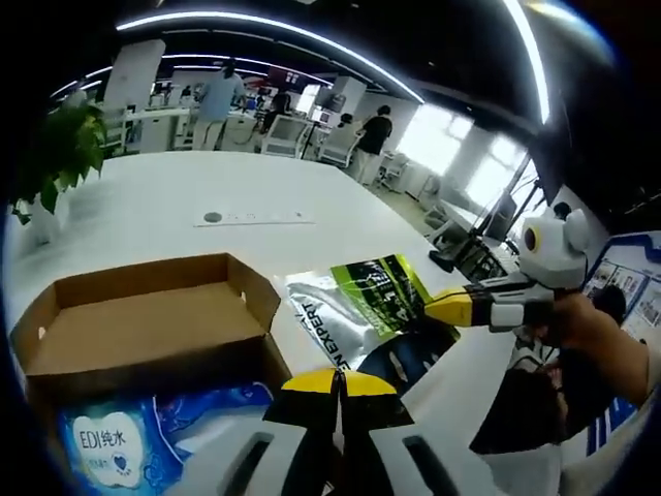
(1) Could you check which is nearer to the camera, point (413,114) or point (475,401)?
A) point (413,114) B) point (475,401)
Solution: B)
(2) Along the viewing direction, how far away is point (410,143)?
A) 4090 millimeters B) 6421 millimeters C) 10082 millimeters
Solution: A)
(3) How far is point (182,391) from me, looking through this camera?
A) 871 millimeters B) 129 millimeters C) 244 millimeters D) 461 millimeters
Solution: B)
(4) Report the depth value at point (228,236).
A) 370 millimeters B) 665 millimeters C) 114 millimeters D) 206 millimeters
Solution: A)
(5) Is point (251,190) nearer than 800 millimeters to the camera or not?
A) Yes B) No
Solution: A)
(6) Is point (349,168) out past 7000 millimeters from the camera?
A) Yes B) No
Solution: B)
